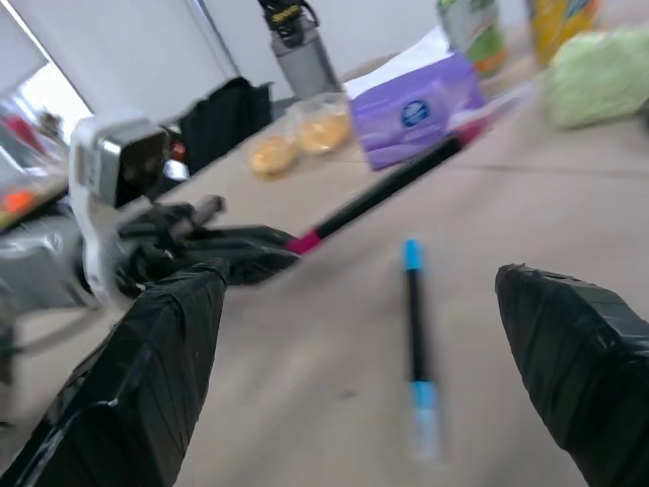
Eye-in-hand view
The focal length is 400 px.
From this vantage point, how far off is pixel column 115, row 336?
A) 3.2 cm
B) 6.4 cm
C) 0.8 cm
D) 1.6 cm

B

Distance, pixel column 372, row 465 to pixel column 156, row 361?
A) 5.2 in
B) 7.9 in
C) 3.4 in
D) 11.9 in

A

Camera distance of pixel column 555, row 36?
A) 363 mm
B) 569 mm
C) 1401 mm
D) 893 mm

A

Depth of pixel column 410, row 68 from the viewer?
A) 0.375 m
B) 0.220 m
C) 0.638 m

A

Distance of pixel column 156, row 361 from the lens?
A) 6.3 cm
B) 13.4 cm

A

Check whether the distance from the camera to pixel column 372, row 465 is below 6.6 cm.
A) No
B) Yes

A

